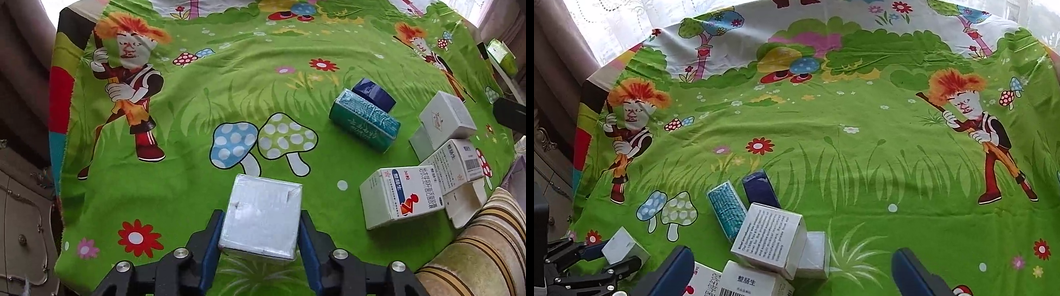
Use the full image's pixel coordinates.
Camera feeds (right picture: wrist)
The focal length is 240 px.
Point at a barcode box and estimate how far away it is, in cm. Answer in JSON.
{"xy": [751, 293], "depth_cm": 14.5}
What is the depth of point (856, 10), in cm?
40.0
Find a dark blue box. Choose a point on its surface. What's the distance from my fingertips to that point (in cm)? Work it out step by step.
Where the fingertips would meet: pixel (795, 243), depth: about 12.9 cm
Dark blue box: pixel (760, 190), depth: about 24.9 cm
Ahead = object depth - fingertip depth = 24.9 - 12.9 = 12.0 cm
Right of the fingertips: about -3.5 cm
Down from the fingertips: about -2.2 cm
Distance = sqrt(ahead^2 + right^2 + down^2) = sqrt(12.0^2 + (-3.5)^2 + (-2.2)^2) = 12.7 cm
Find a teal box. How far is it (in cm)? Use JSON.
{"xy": [726, 210], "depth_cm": 23.8}
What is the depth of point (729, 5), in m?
0.46
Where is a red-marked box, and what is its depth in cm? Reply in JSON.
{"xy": [703, 290], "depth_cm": 18.0}
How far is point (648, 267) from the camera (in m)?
0.24
